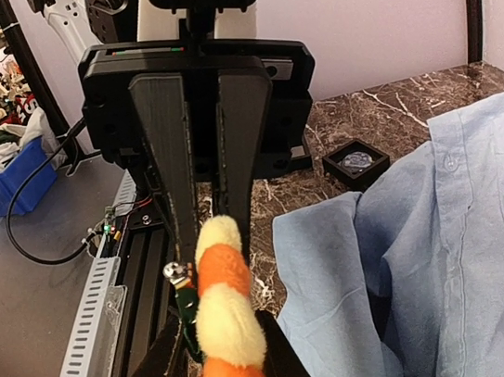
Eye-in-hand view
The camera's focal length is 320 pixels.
Question: Going 20 centimeters along the direction the fingers point: short of the garment located at (434, 255) still? Answer yes or no.
Answer: No.

Question: For the TCP to reach the brooch located at (182, 281), what translation is needed in the TCP frame? Give it in centimetres.
Answer: Your fingertips get to the brooch located at (182, 281) if you move the hand 1.1 centimeters to the left, 2.3 centimeters up and 0.2 centimeters back.

Question: The small black square box located at (355, 162) — how far ahead of the fingertips along the approach axis? Give it in centimetres.
Answer: For the fingertips to be even with the small black square box located at (355, 162), the arm must advance 30.4 centimeters.

Question: Lateral offset, tool tip to the small black square box located at (355, 162)? Give it in centimetres.
Answer: With respect to the gripper tips, the lateral displacement of the small black square box located at (355, 162) is 17.9 centimeters to the right.

Question: Tell me the sideways offset of the garment located at (434, 255) relative to the end effector. Give it in centimetres.
Answer: The side-to-side move that centers the gripper on the garment located at (434, 255) is 15.8 centimeters to the right.

